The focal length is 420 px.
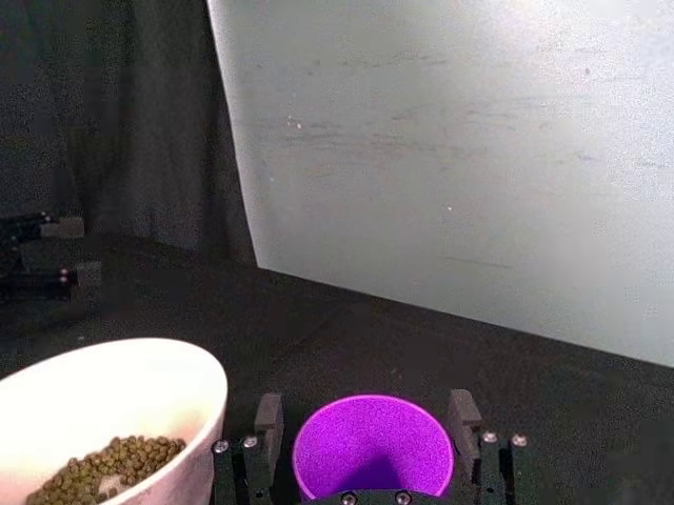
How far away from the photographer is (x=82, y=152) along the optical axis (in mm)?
784

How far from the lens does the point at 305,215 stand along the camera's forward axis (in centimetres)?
90.0

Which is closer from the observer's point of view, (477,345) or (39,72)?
(477,345)

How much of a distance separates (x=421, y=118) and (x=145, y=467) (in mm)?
631

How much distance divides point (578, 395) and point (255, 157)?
790 mm

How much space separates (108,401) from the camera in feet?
0.851

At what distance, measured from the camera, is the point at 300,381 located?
1.157 ft

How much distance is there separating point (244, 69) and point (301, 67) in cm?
15.5

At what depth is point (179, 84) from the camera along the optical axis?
2.754 feet

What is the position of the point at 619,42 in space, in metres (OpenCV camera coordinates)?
(0.363, -0.270, 0.526)

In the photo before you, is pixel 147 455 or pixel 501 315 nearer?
pixel 147 455

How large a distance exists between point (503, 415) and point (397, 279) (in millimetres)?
519

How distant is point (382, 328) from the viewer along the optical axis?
0.415 meters

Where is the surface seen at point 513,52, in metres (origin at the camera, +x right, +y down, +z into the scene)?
(0.256, -0.291, 0.595)

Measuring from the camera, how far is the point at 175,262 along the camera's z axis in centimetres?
62.4

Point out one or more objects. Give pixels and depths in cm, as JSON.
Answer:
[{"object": "bowl", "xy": [159, 363], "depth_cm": 26.3}]

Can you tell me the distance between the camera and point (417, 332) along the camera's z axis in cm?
40.6
